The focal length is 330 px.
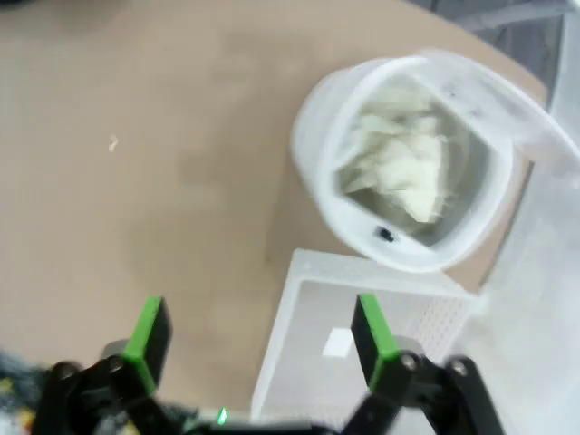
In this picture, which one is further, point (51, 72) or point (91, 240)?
point (91, 240)

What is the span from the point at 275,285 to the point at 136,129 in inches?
8.78

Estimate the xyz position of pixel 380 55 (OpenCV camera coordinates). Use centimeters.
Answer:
(8.7, -16.3, 28.2)

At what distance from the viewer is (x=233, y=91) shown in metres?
0.283

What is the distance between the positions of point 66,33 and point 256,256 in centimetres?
31.3

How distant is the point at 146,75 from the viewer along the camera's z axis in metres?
0.266

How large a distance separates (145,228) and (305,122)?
0.196 m

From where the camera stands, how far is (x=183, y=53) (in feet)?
0.862

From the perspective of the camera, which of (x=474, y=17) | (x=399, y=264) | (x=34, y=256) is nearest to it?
(x=399, y=264)

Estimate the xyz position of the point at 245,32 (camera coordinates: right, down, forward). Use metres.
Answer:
(-0.040, -0.174, 0.262)

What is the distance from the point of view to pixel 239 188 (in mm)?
320

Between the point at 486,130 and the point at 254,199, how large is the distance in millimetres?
220

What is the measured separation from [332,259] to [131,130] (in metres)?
0.239

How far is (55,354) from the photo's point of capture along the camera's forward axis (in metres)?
0.387

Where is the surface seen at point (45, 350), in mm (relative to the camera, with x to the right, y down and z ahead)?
(-375, 192, 382)

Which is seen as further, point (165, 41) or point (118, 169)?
point (118, 169)

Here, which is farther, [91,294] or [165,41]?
[91,294]

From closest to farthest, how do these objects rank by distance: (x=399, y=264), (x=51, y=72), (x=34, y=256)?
(x=399, y=264) < (x=51, y=72) < (x=34, y=256)

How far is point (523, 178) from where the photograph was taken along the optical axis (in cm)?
35.4

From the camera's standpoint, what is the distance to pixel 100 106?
0.884 feet

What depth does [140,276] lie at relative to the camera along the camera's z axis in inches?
13.68

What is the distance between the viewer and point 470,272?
1.312 ft

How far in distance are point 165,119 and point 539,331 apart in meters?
0.708
